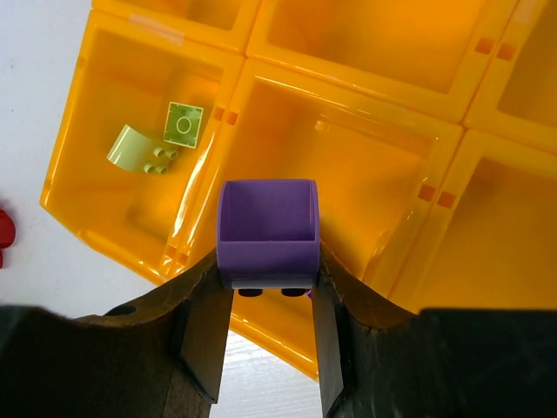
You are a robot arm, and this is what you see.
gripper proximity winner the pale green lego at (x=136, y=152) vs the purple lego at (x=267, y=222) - The purple lego.
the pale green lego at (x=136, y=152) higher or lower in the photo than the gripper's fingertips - Higher.
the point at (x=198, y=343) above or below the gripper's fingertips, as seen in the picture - Below.
